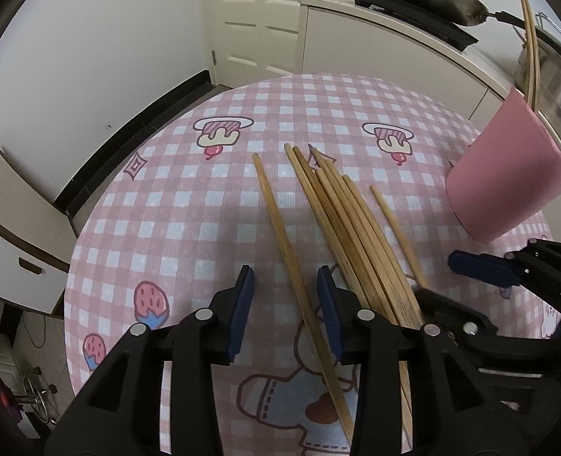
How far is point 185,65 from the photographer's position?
109.0 cm

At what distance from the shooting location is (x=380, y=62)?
12.26 inches

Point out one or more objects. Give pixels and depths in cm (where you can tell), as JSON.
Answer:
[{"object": "white door", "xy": [254, 32], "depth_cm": 84.1}, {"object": "white cabinet", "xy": [14, 232]}, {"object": "steel pot", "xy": [554, 75]}, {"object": "dark pan", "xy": [422, 2]}, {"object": "white counter", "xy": [393, 46], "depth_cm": 26.7}, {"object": "pink checked tablecloth", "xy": [181, 196], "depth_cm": 14.7}]

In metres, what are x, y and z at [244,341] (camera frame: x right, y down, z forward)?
(-0.020, 0.062, 0.111)

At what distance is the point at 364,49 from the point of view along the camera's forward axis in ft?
1.013

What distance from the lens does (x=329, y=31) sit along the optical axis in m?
0.313

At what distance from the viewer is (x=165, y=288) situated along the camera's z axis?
121 mm

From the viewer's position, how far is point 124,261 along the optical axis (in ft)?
0.412

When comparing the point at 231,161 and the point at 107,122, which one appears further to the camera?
the point at 107,122

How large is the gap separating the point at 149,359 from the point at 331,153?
17.0 cm

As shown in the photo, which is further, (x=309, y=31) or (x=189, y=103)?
(x=189, y=103)

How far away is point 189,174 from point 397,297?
16.2 cm

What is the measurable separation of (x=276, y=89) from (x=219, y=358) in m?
0.230

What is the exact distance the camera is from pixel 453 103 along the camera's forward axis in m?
0.277

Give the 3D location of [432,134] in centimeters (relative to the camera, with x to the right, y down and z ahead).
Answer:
(16.0, -9.7, 18.3)

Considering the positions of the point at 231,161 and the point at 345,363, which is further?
the point at 231,161

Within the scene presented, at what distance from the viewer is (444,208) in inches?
5.80

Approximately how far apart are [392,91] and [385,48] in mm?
184
